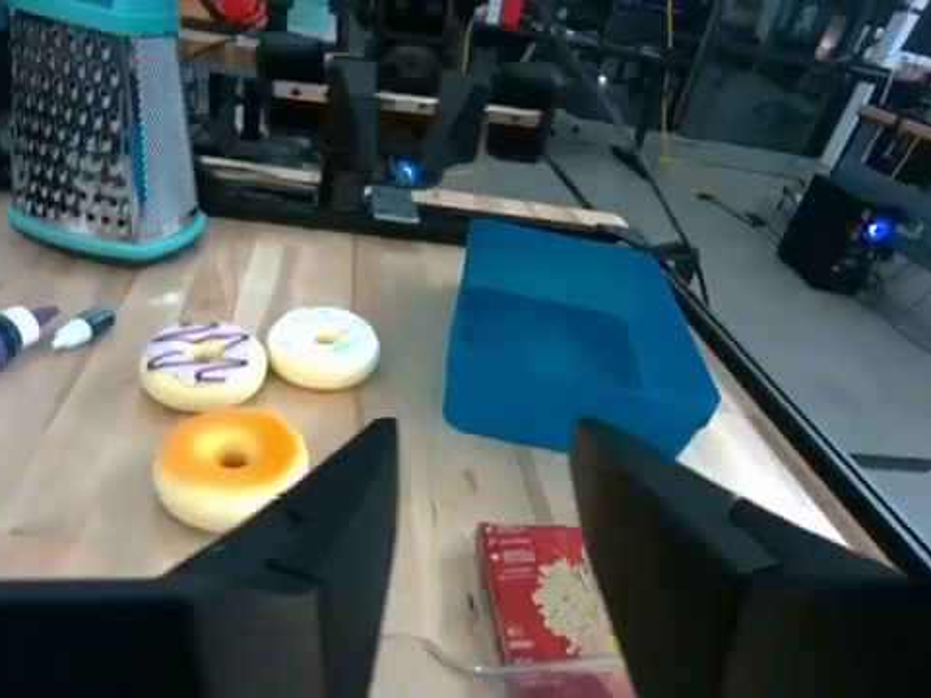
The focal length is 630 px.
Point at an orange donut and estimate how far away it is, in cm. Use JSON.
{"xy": [233, 454], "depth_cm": 35.8}
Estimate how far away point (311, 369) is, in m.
0.440
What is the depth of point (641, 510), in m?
0.078
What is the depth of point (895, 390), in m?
2.409
